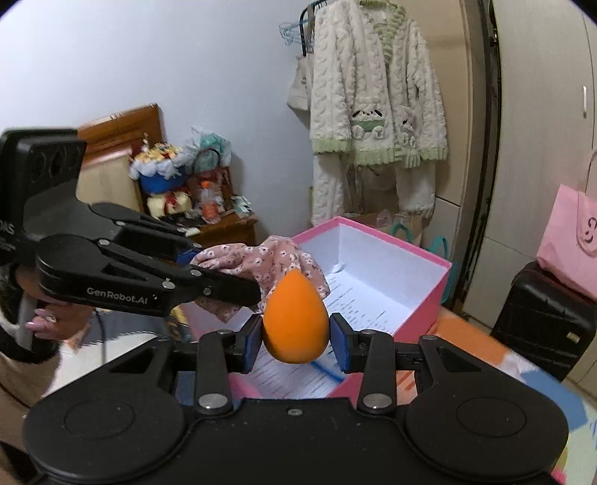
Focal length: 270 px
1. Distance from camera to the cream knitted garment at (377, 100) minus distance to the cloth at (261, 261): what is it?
0.60m.
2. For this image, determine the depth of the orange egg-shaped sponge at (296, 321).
0.13m.
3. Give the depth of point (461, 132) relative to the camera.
0.89m.
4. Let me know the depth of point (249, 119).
1.27m.
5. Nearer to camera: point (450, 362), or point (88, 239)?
Point (450, 362).
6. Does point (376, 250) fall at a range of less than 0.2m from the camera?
Nope.
